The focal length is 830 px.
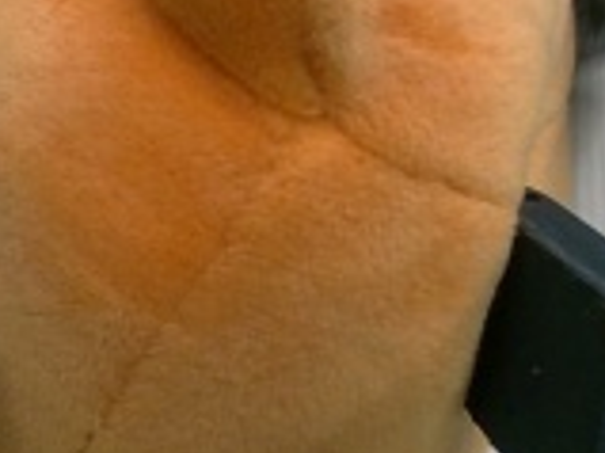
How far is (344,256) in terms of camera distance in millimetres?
74

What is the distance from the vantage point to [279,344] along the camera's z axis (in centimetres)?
7.4

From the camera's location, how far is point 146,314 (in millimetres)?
71

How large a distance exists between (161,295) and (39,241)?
12 mm

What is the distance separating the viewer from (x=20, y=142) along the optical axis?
0.228 feet

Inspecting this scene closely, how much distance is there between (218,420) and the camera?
7.5cm

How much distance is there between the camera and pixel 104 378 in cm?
7.2

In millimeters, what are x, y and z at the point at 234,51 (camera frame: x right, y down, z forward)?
(-6, -15, 68)

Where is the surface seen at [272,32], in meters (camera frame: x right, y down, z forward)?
(-0.003, -0.016, 0.067)

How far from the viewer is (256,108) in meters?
0.070

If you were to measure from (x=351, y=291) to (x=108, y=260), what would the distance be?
2.1 cm

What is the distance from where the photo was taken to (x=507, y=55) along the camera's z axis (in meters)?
0.077

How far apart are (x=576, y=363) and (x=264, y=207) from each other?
32mm

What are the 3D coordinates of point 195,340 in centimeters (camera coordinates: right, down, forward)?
(-0.9, 1.0, 7.2)

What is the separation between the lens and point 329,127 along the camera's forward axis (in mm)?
71

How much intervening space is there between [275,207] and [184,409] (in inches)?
0.78

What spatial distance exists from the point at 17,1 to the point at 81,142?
15 millimetres
